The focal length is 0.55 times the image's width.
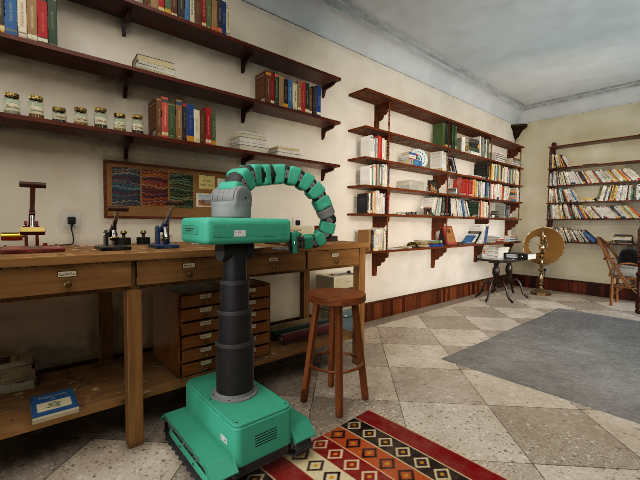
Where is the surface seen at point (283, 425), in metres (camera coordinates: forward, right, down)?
(1.412, -0.144, 0.731)

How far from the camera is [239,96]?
233.7 centimetres

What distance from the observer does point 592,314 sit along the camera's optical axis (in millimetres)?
3868

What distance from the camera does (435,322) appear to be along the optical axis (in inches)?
139.05

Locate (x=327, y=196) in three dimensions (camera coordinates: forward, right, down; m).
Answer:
(1.796, 0.038, -0.218)

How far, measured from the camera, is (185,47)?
7.531 feet

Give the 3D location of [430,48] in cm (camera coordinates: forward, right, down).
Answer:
(362.2, 111.6, -193.5)

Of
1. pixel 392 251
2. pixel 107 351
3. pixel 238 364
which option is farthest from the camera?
pixel 392 251

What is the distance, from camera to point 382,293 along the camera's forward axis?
368.9 centimetres

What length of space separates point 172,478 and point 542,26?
421.5cm

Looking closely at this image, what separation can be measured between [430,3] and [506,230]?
12.312ft

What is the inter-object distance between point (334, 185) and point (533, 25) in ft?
7.45

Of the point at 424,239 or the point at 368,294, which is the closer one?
the point at 368,294

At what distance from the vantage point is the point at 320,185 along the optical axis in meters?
1.77

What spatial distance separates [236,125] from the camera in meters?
2.55

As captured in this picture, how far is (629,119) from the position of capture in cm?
460.7

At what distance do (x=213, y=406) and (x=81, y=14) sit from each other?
212.7 cm

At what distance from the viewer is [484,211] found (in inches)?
182.94

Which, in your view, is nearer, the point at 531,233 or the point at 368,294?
the point at 368,294

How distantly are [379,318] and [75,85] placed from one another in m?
3.05

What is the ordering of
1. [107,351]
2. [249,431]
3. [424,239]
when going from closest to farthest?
1. [249,431]
2. [107,351]
3. [424,239]

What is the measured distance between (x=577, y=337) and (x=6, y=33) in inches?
167.87

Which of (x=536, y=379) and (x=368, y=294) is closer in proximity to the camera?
(x=536, y=379)
